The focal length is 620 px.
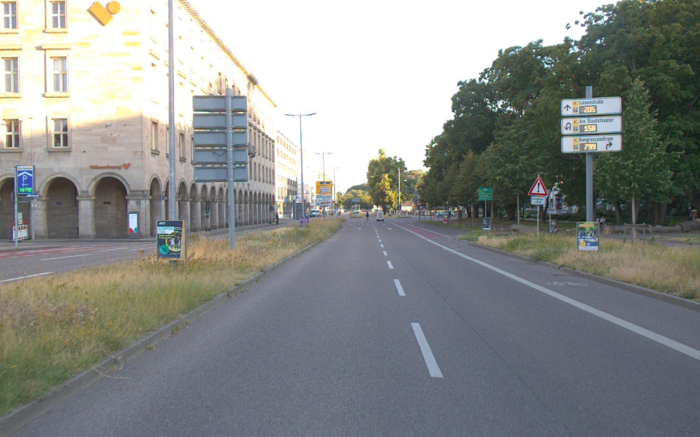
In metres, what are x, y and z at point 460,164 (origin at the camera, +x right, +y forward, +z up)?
(13.34, 74.29, 6.23)

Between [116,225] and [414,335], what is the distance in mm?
45536

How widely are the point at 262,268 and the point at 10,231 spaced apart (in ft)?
138

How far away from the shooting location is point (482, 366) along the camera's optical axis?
6424mm

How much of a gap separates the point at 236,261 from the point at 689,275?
11.4 m

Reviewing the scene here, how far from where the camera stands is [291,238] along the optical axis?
96.2 feet

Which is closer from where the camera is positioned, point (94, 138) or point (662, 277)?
point (662, 277)

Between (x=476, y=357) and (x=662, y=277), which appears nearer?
(x=476, y=357)

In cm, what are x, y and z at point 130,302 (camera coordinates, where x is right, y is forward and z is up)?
(-288, 818, -105)

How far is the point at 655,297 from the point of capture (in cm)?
1199

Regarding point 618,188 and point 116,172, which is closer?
point 618,188

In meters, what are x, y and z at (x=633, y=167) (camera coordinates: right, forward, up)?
(11.10, 23.95, 1.91)

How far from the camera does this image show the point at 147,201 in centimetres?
4622

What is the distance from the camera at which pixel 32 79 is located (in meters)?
45.2

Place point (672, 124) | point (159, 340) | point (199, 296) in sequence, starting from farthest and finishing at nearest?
point (672, 124) → point (199, 296) → point (159, 340)

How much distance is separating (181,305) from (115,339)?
2.25 m

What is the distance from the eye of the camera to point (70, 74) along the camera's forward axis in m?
45.5

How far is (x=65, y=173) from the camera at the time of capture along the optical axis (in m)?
45.6

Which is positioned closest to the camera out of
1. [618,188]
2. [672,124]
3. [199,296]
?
[199,296]

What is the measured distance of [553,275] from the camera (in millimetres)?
16601

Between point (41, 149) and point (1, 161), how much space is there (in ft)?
9.99

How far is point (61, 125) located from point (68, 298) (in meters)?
41.6

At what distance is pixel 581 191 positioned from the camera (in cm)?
4800
